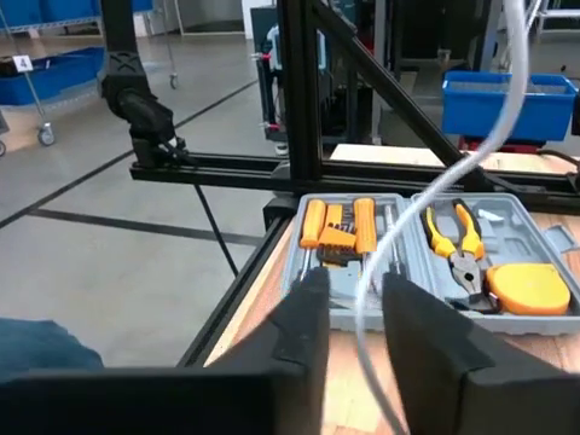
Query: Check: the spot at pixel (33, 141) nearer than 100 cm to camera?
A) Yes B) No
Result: B
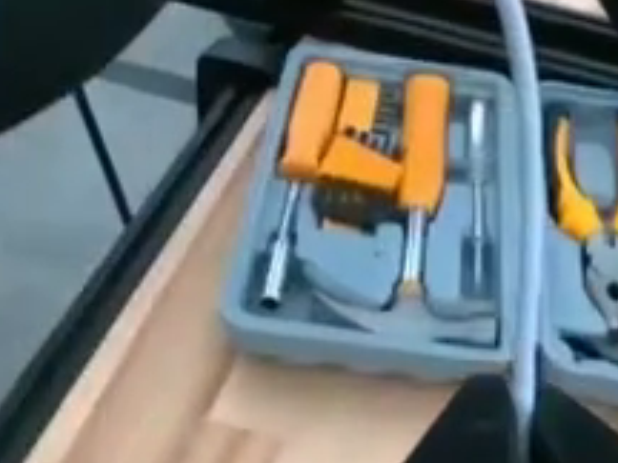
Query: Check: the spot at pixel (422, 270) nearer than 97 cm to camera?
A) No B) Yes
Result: B
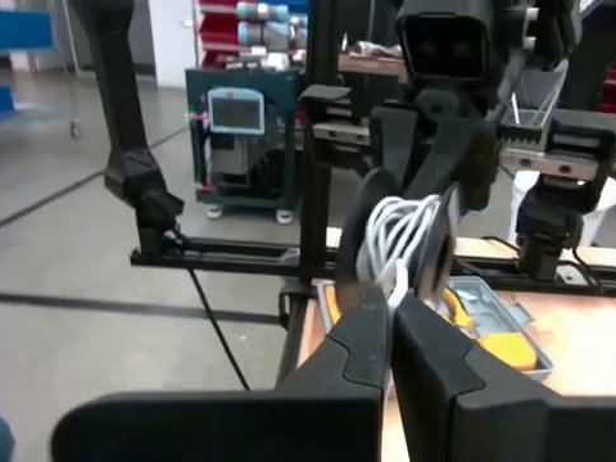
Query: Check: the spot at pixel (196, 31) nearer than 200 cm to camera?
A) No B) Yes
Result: A
